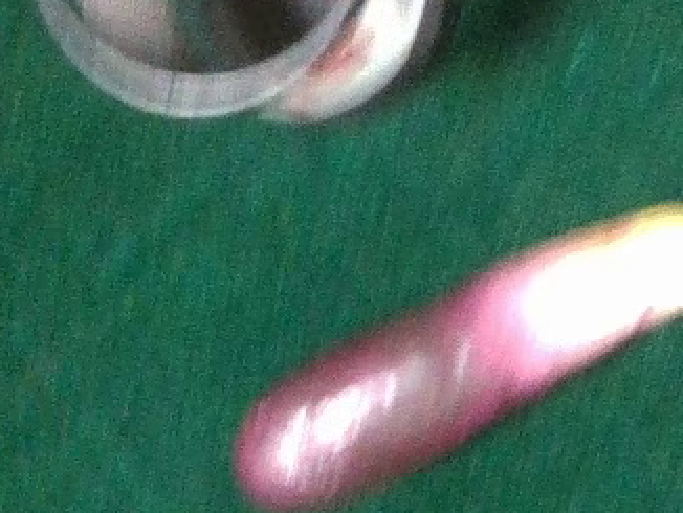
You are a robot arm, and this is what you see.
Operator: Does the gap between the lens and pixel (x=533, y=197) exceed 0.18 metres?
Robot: yes
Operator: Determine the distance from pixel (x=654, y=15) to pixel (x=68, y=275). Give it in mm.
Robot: 204 millimetres
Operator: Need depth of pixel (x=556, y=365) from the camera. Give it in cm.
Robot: 35.4 centimetres
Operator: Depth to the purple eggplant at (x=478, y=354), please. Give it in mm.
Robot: 349 millimetres
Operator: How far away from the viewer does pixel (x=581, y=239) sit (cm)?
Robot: 35.9 centimetres
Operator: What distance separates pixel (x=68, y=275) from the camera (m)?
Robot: 0.425 metres
